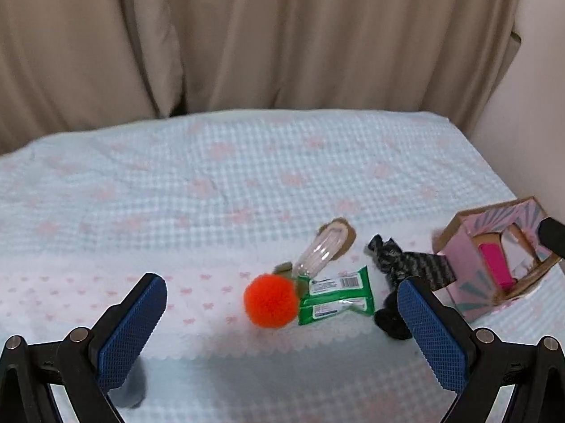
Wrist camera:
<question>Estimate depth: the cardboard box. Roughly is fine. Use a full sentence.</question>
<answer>Measured from the camera, the cardboard box is 351 millimeters away.</answer>
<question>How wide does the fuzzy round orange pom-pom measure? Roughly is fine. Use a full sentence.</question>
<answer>From the image, the width of the fuzzy round orange pom-pom is estimated at 69 millimeters.</answer>
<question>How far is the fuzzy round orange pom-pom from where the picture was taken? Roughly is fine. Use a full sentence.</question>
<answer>The picture puts the fuzzy round orange pom-pom at a depth of 327 millimeters.</answer>
